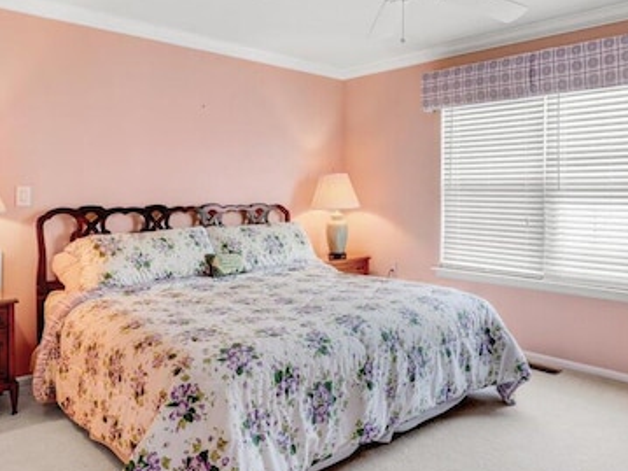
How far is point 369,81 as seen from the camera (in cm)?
520

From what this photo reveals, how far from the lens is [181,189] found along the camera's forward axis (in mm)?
4361

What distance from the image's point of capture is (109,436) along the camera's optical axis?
103 inches

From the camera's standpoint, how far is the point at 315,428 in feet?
7.98

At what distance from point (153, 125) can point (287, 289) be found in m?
1.75

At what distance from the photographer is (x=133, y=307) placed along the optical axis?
9.71ft

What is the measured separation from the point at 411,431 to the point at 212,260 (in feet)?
5.71

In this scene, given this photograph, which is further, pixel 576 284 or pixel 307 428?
pixel 576 284

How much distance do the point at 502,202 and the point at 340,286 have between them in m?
1.63

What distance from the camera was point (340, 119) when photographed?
5448mm

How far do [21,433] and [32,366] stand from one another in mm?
805

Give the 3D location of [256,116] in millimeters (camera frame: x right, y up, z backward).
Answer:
(-496, 1050, -4794)

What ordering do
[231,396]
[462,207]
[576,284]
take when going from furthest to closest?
1. [462,207]
2. [576,284]
3. [231,396]

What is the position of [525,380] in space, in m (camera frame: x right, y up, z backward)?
(1.26, -0.86, -3.25)

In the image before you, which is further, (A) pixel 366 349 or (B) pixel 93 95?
(B) pixel 93 95

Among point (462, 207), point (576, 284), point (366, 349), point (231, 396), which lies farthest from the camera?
point (462, 207)

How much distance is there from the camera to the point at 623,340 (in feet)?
11.8

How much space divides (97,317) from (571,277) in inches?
122

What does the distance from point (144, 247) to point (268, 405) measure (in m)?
1.76

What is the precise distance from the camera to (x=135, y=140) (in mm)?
4100

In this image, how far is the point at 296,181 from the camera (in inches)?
202

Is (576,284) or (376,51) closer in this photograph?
(576,284)

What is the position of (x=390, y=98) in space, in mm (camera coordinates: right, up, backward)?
(726, 1280, -5016)
